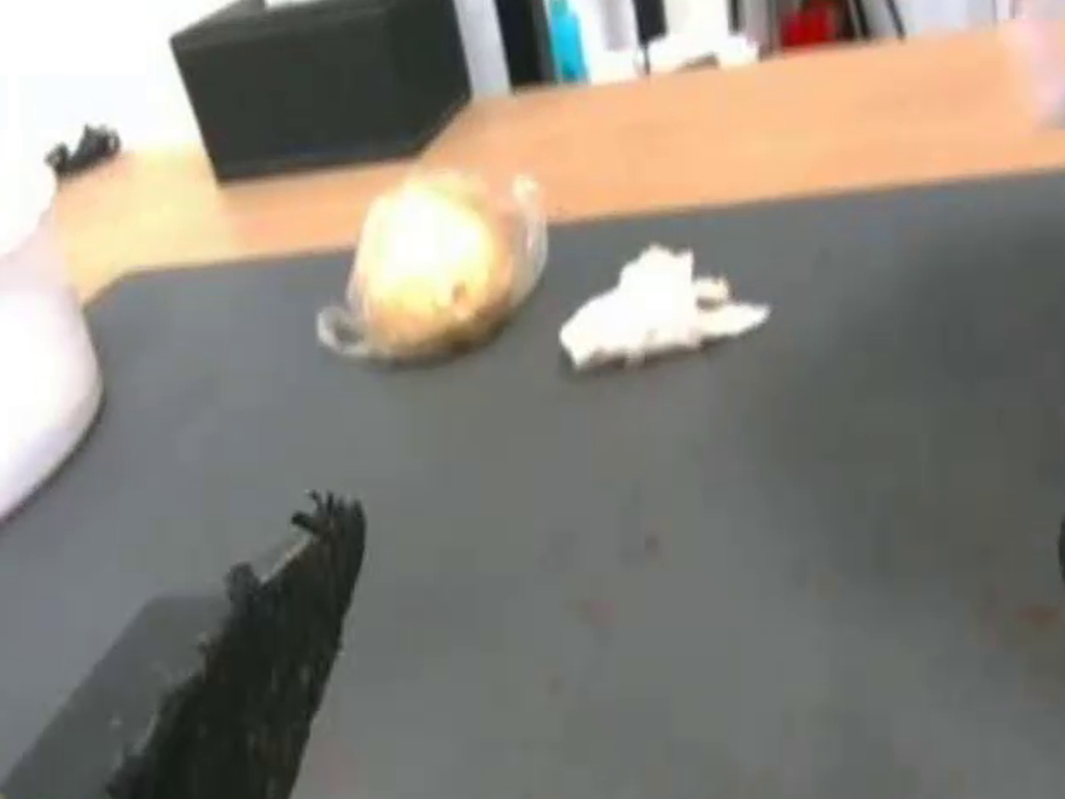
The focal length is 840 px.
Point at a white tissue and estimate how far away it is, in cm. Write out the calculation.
Location: (659, 308)
Opposite edges: (560, 336), (724, 281)
Apparent span = √((724 − 560)² + (336 − 281)²) = 173 px
Actual span ≈ 8.3 cm
Depth = focal length × actual span / apparent span = 840 × 8.3 / 173 = 40.3 cm
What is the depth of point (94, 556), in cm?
38.8
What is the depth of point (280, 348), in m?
0.49
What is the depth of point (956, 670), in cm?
25.7
